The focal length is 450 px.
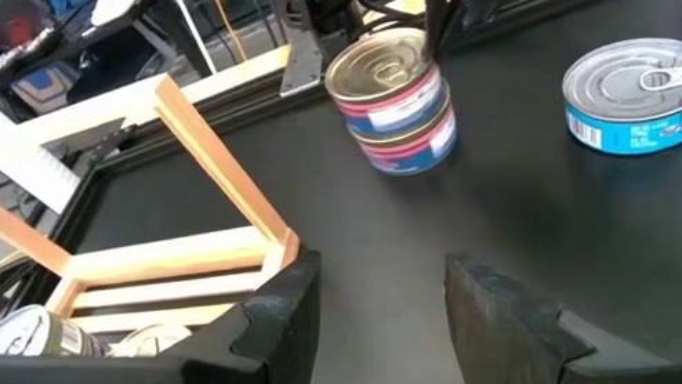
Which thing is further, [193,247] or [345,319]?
[193,247]

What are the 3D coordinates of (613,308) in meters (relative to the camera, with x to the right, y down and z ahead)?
(0.144, 0.062, 0.233)

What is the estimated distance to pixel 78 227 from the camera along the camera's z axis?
1.736 feet

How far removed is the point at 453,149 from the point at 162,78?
0.221 m

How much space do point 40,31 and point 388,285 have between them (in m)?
2.191

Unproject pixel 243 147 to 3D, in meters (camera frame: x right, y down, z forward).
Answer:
(-0.107, -0.049, 0.493)

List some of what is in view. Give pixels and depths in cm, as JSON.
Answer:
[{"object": "blue-labelled tin", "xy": [638, 94], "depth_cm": 28.1}]

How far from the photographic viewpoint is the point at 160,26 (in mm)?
1782

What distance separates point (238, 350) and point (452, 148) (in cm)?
32.1

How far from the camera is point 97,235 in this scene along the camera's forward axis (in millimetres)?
502

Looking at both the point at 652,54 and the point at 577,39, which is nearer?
the point at 652,54

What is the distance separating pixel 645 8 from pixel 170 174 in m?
0.501

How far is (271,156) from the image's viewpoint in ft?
1.507

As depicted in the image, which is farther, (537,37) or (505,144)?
(537,37)

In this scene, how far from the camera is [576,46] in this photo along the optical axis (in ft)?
1.246

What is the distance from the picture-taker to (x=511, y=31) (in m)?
0.434

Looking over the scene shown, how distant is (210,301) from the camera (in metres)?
0.360

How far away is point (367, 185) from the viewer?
373 mm
